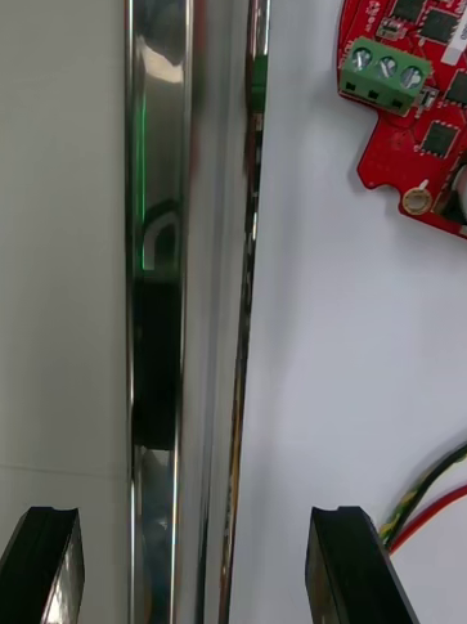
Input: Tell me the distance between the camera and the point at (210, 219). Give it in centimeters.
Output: Around 10.3cm.
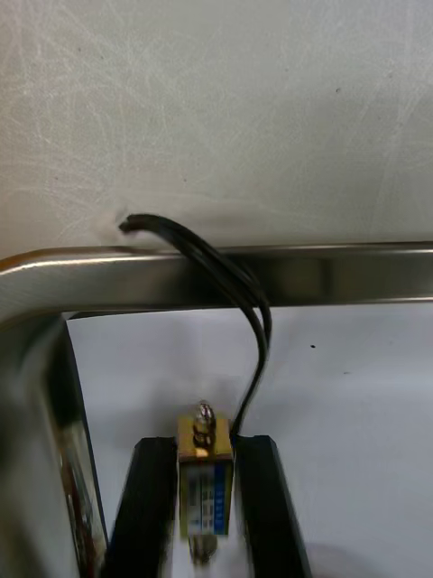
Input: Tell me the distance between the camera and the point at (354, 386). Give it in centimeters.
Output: Around 10.8cm.
